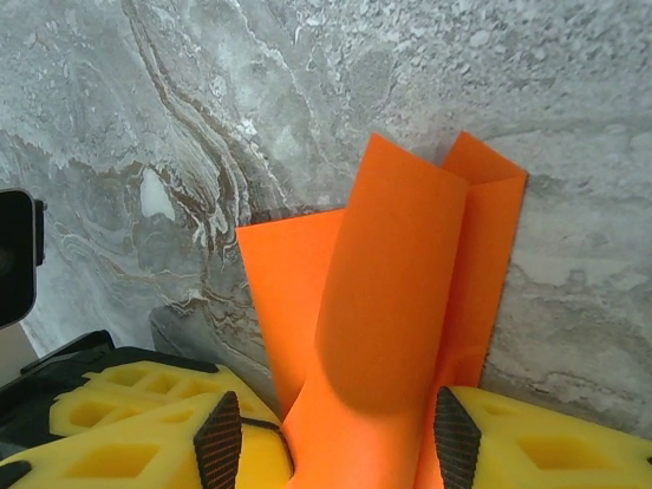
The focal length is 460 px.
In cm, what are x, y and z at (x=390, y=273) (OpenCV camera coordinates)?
(1.2, 0.5, 8.4)

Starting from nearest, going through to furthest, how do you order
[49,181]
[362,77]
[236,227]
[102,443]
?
[102,443] → [362,77] → [236,227] → [49,181]

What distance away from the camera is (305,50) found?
103 millimetres

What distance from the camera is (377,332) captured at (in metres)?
0.09

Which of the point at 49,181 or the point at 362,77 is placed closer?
the point at 362,77

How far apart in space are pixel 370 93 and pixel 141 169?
0.10 meters

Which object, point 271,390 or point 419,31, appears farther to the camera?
point 271,390

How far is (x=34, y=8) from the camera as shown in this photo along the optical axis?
0.19m

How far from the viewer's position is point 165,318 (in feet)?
0.58

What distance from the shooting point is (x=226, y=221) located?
137mm

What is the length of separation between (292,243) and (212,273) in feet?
0.14

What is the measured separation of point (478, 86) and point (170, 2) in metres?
0.10

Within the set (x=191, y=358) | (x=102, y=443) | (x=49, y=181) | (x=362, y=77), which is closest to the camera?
(x=102, y=443)

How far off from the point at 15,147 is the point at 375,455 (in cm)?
24.4

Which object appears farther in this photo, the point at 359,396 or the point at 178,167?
the point at 178,167

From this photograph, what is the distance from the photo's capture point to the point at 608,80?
67mm

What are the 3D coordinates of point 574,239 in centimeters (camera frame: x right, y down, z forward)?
(4.1, -0.1, 7.6)

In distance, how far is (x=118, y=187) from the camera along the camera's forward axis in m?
0.18

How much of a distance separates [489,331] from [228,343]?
9.1cm

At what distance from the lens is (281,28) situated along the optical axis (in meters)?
0.11

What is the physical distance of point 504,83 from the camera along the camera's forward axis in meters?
0.08

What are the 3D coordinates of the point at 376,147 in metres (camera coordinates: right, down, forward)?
(0.009, -0.017, 0.081)
